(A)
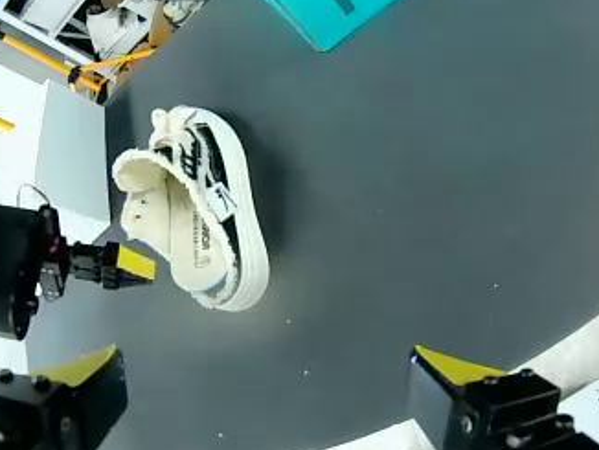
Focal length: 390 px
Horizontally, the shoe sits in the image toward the left.
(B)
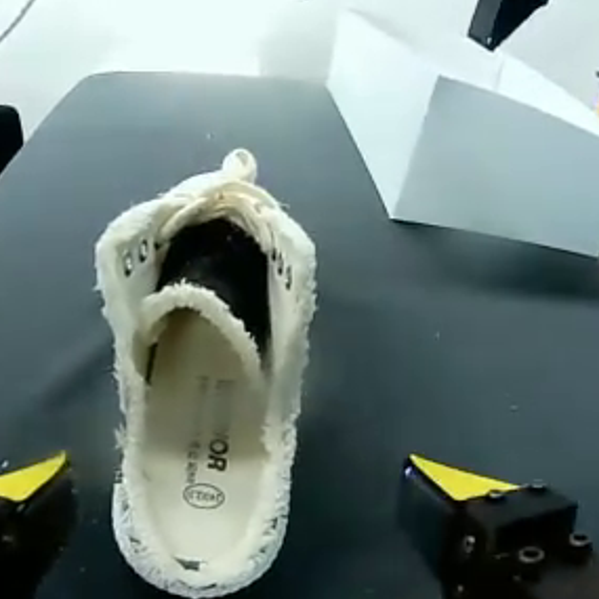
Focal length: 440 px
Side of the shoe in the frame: left.
